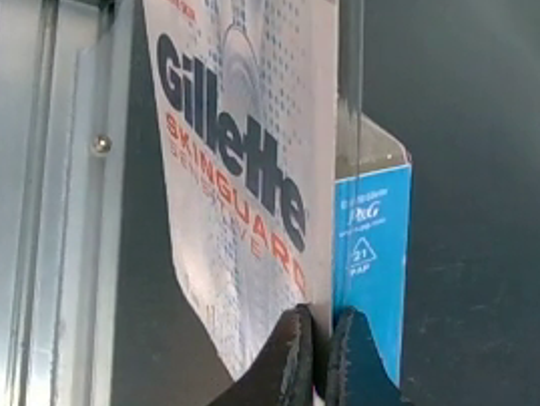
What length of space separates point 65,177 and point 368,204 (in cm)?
30.6

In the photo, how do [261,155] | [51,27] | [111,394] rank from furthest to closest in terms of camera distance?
[51,27]
[111,394]
[261,155]

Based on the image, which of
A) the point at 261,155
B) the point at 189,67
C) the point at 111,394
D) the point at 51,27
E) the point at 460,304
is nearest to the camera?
the point at 261,155

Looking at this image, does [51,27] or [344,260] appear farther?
[51,27]

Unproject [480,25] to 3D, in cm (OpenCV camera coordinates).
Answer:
(16.5, -13.9, 60.9)

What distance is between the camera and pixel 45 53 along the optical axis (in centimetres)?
43.1

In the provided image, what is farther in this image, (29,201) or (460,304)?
(460,304)

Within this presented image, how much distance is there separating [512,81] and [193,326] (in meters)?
0.336

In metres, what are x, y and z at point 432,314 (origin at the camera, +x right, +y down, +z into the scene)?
(0.107, 0.073, 0.508)

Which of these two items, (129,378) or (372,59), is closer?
(129,378)

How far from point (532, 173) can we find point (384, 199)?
1.614 feet

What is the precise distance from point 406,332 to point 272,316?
1.135 feet

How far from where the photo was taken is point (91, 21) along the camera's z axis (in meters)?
0.447

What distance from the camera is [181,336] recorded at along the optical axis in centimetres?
42.3

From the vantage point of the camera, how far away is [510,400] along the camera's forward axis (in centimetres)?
52.2

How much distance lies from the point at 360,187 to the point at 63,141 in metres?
0.313

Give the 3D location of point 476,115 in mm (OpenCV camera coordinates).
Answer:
(154, -65, 579)

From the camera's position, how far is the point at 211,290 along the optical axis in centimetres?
20.2

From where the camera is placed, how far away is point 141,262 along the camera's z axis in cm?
42.4

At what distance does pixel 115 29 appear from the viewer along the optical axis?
453mm

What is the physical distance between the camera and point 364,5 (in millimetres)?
552

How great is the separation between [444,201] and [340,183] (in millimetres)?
424

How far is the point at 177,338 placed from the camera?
422 mm
